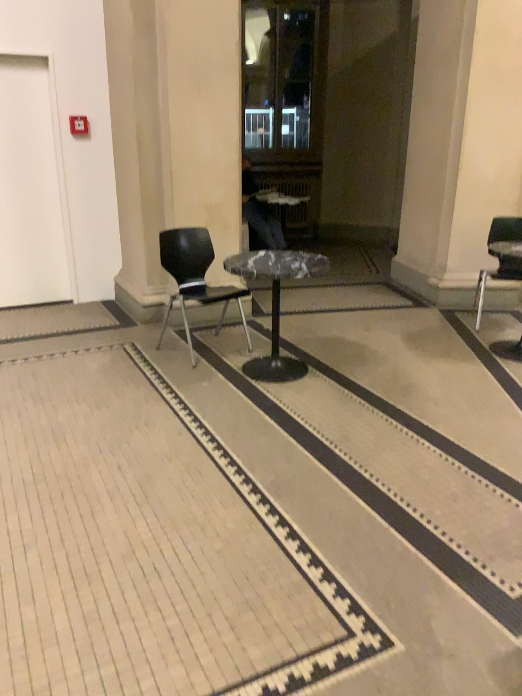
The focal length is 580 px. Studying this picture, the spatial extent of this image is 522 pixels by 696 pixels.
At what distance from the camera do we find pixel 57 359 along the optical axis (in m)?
3.84

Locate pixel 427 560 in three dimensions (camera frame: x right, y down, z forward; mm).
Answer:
(590, 777, 2043)

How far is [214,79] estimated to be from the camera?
13.7 ft

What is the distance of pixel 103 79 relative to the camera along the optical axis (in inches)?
186

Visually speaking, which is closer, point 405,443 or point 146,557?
point 146,557

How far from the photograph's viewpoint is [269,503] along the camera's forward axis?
235 cm

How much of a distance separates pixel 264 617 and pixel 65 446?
1.42 meters

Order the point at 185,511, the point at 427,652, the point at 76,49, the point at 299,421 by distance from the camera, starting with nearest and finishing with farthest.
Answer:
the point at 427,652, the point at 185,511, the point at 299,421, the point at 76,49

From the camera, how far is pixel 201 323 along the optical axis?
15.0 feet

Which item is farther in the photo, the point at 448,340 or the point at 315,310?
the point at 315,310

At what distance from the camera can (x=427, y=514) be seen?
230cm

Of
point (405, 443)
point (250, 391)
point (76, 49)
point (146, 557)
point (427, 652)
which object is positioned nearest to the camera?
point (427, 652)

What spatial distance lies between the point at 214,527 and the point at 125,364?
5.85 feet

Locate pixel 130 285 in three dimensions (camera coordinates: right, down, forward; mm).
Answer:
(-1042, -442, 4656)

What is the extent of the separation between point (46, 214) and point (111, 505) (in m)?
3.32

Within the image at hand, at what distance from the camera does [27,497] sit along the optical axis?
94.3 inches

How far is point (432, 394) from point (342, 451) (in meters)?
0.91

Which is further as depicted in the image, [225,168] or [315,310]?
[315,310]

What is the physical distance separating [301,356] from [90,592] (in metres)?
2.30

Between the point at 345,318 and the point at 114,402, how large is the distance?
2135 millimetres

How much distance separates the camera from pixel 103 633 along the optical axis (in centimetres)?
173

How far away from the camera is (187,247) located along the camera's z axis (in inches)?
160

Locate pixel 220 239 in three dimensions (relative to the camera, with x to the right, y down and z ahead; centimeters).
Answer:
(-31, -80, 456)
